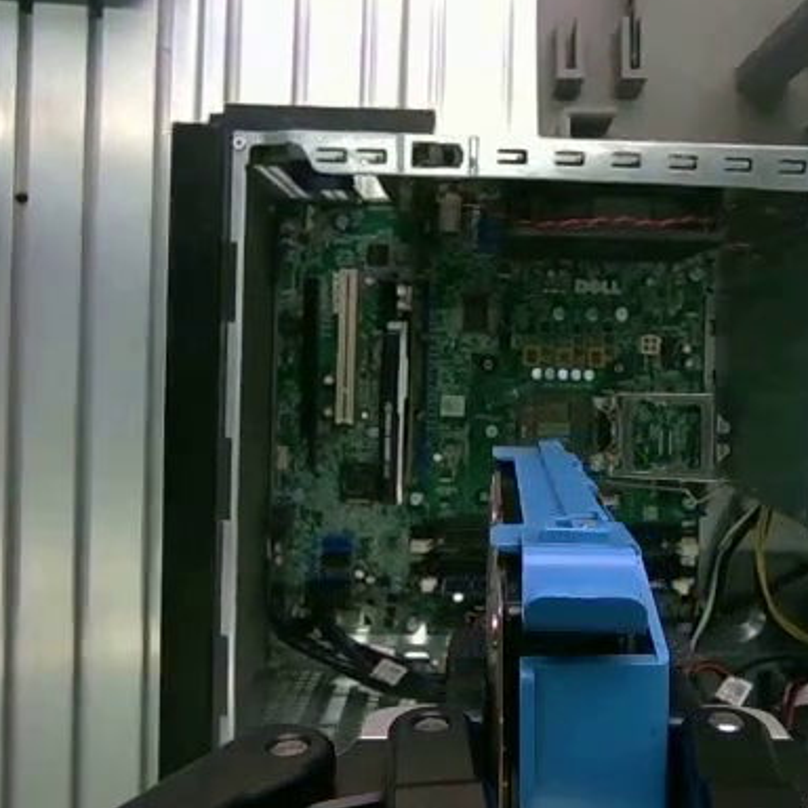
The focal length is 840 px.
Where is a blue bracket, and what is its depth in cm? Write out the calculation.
Position in the image: (594, 651)
Opposite edges: (523, 649), (663, 635)
Apparent size = sqrt((663 - 523)^2 + (649 - 635)^2) = 141 px
Physical size: about 2.1 cm
Depth = focal length * physical size / apparent size = 840 * 2.1 / 141 = 12.5 cm
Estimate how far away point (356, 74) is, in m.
0.490
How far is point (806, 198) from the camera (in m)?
0.353
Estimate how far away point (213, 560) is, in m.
0.317
